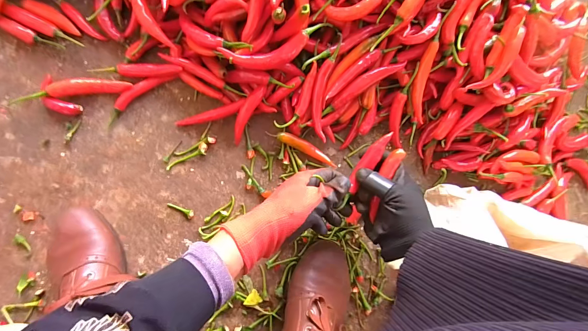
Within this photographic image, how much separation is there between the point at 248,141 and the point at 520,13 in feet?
1.298

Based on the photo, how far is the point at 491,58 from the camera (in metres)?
0.401

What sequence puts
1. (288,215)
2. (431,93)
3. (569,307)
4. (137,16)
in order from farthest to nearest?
(431,93)
(137,16)
(288,215)
(569,307)

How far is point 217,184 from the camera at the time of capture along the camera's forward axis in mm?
442

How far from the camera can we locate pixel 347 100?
425mm

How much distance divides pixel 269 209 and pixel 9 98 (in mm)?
401

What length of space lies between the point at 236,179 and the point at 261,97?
12.6 cm

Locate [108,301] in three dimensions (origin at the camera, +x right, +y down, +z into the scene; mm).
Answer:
(-137, 101, 222)

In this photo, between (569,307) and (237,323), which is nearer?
(569,307)

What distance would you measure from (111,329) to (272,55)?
12.84 inches

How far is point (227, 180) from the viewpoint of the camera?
445 millimetres

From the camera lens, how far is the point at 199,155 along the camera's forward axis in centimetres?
44.0

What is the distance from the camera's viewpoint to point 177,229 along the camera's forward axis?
1.413ft

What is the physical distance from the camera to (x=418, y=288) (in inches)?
9.86

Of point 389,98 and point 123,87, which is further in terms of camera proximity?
point 389,98

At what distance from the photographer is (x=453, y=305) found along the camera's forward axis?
0.218m

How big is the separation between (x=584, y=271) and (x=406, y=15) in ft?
1.064

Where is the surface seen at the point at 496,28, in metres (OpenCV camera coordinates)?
(0.286, -0.194, 0.422)

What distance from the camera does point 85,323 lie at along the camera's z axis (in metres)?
0.210

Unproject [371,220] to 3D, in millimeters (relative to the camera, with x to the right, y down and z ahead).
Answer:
(100, 72, 388)

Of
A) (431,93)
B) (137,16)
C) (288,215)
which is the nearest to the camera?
(288,215)

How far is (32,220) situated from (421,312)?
48.5cm

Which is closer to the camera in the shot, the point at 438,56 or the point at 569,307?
the point at 569,307
